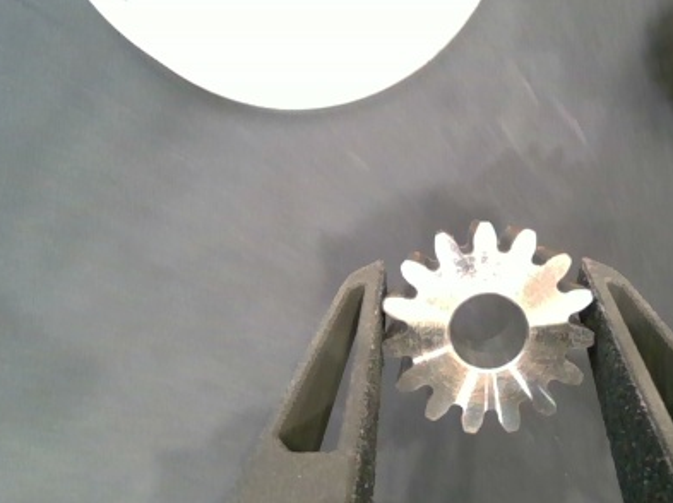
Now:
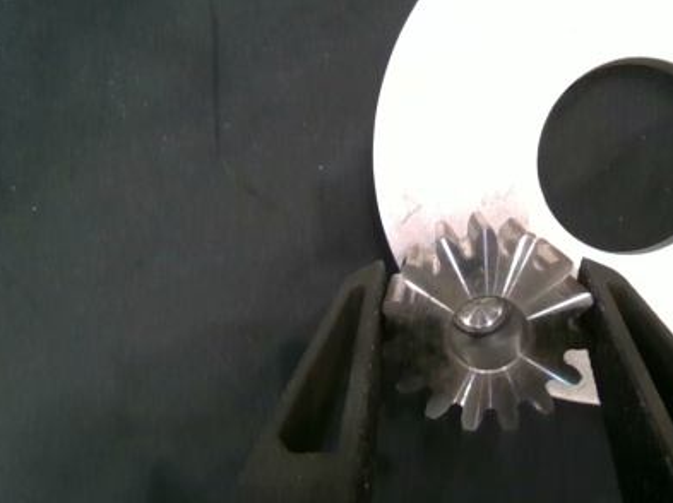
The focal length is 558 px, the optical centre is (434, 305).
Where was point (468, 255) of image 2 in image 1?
moved
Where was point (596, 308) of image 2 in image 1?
on the gripper
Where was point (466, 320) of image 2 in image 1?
moved
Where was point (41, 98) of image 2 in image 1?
out of view
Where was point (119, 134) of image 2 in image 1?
out of view
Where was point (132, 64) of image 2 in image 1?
out of view
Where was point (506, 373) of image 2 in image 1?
moved
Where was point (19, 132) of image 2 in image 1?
out of view
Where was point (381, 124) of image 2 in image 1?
out of view
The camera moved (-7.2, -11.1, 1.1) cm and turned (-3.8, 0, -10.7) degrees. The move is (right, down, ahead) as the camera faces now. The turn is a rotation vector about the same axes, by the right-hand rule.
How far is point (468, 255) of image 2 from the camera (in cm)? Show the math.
Same point in image 1: it moved, so can't triangulate
Depth ≈ 11.2 cm
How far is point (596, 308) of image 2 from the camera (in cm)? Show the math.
Same point in image 1: it moves with the camera, so can't triangulate
Depth ≈ 10.5 cm
